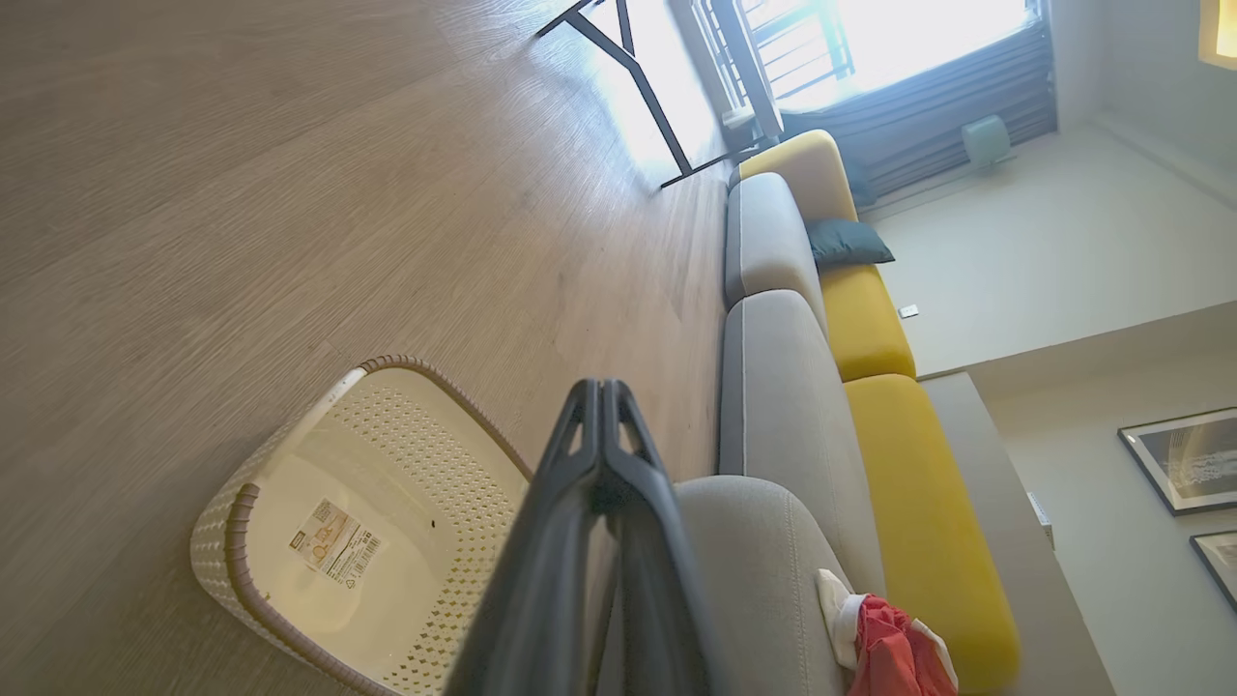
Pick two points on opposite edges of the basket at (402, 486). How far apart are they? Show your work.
Actual size ≈ 23.8 cm
Edge pixels: (286, 650), (466, 398)
Apparent size = √((466 − 286)² + (650 − 398)²) = 310 px
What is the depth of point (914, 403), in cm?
192.1
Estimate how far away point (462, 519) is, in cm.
56.2
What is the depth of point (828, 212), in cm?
293.0
